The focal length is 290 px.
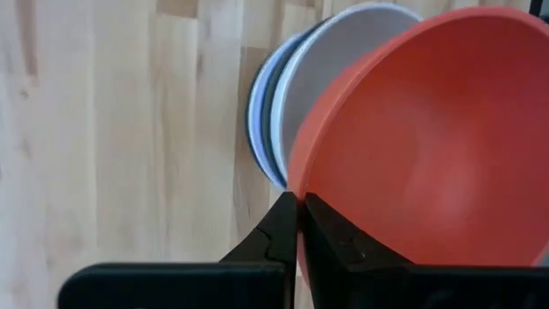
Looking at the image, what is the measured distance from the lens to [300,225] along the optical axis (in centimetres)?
9.3

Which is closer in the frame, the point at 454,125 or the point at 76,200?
the point at 454,125

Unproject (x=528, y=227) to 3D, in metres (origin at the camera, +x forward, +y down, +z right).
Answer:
(0.148, 0.038, 0.134)

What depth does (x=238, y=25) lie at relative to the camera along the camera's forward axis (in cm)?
29.7

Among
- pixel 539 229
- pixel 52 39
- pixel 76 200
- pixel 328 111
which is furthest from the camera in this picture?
pixel 76 200

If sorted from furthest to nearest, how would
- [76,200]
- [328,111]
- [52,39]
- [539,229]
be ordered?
[76,200]
[52,39]
[539,229]
[328,111]

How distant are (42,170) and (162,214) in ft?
0.379

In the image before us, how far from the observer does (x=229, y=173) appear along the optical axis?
1.048 feet

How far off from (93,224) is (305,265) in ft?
0.906

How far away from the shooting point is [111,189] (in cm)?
28.7

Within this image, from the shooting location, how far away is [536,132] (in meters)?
0.145

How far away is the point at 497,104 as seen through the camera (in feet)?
0.485

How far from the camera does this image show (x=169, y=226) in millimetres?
310

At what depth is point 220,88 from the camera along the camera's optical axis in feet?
0.991

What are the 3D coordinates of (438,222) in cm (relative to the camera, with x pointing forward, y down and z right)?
(16.4, 4.0, 9.6)

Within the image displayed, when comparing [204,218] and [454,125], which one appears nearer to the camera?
[454,125]

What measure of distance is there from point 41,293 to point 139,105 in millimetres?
212

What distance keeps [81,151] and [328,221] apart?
0.280m

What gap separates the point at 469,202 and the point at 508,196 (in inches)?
0.74

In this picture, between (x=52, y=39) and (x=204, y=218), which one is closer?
(x=52, y=39)

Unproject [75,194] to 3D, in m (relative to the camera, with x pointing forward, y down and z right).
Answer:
(0.279, 0.039, -0.194)

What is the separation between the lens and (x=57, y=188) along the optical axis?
0.273 metres

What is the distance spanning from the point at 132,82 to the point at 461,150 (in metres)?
0.279
